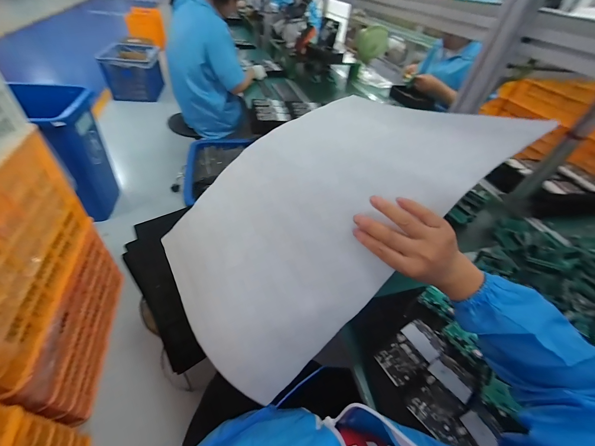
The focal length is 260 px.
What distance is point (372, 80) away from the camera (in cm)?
195.1

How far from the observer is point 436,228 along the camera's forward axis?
30.1cm

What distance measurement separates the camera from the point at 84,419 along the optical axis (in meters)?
0.925

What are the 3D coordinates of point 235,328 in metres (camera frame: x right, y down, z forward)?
(-0.090, 0.153, 0.374)

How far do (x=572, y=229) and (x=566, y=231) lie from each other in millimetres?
40

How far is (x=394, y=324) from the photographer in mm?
516

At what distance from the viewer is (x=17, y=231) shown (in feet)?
2.321

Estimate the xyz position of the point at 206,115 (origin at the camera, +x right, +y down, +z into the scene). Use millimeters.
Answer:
(-514, -607, 1464)

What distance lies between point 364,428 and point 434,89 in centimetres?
179.4

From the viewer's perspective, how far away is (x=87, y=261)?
1030 millimetres

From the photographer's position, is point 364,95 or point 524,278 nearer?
point 524,278

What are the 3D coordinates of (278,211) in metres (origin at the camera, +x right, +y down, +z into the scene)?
(-0.033, -0.020, 0.438)

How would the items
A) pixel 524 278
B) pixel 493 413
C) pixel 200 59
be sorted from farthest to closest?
pixel 200 59 → pixel 524 278 → pixel 493 413

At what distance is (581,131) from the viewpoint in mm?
863

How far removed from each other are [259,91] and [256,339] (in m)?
1.464

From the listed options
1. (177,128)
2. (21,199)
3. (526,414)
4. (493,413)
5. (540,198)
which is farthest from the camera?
(177,128)

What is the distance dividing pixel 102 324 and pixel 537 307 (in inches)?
54.83

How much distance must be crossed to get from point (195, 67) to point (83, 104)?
658mm

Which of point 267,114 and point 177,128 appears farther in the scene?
point 177,128

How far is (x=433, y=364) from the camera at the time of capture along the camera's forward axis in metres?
0.462

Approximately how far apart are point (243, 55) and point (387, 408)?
2213 millimetres

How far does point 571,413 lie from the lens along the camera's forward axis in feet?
0.884
